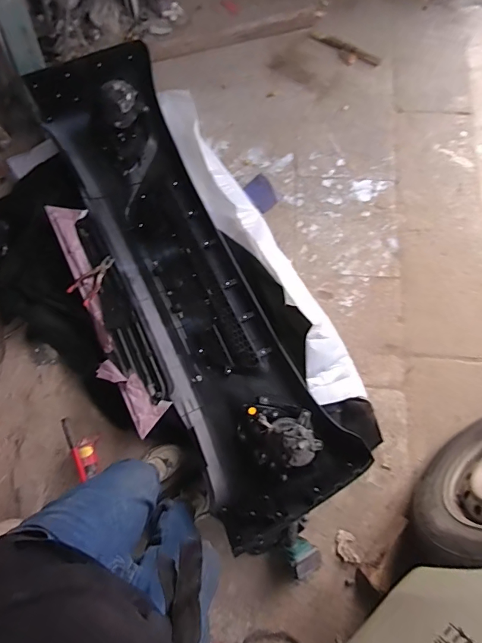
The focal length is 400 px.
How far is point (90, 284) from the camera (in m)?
1.439
